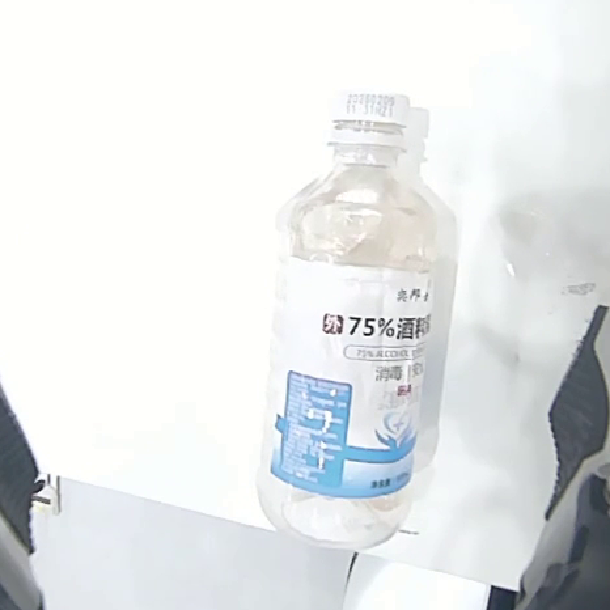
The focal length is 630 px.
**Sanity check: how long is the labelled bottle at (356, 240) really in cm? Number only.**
17.6

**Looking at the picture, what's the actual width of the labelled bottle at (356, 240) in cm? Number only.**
5.8

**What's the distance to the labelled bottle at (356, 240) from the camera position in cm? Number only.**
22.9

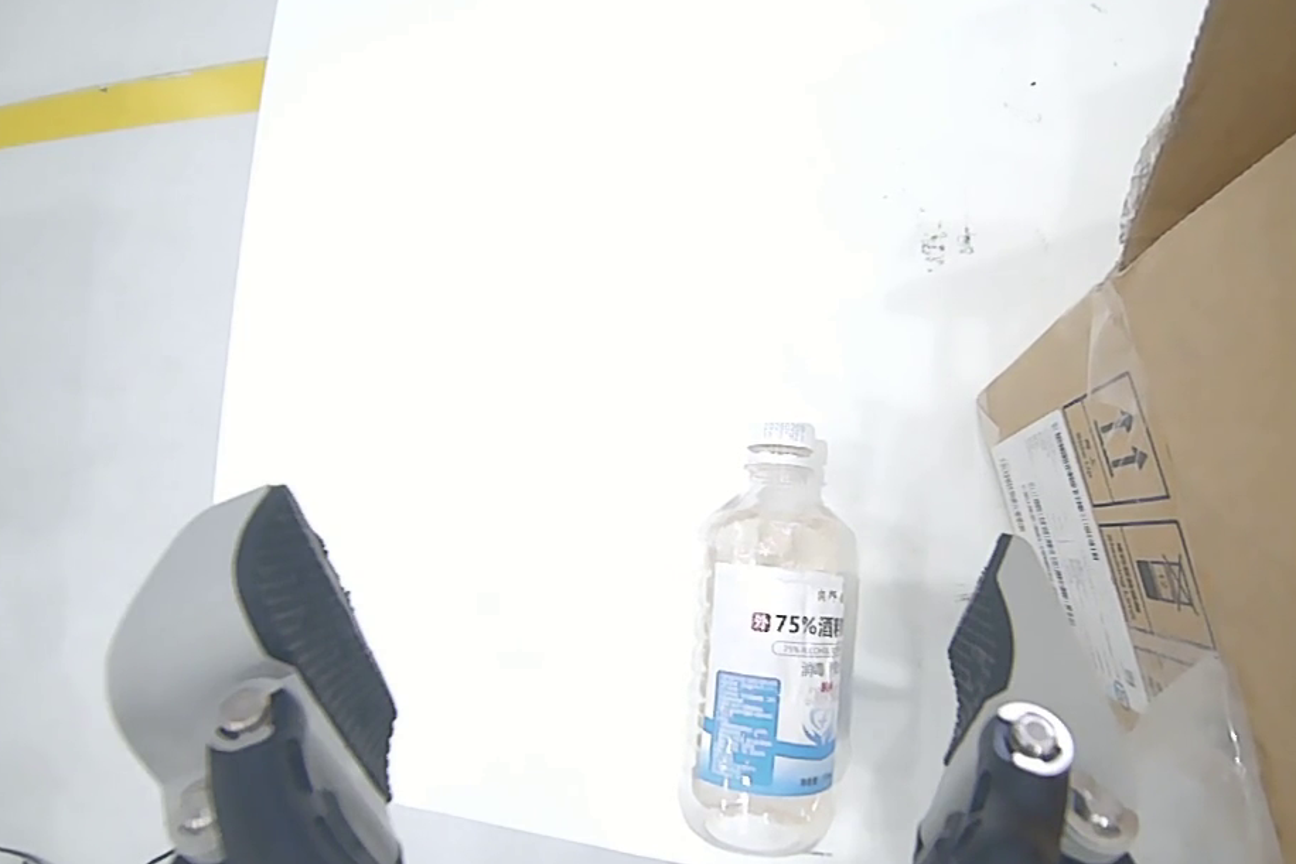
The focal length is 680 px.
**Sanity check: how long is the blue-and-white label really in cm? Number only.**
9.0

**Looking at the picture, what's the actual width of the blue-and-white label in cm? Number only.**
5.4

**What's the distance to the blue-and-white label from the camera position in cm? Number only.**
26.9

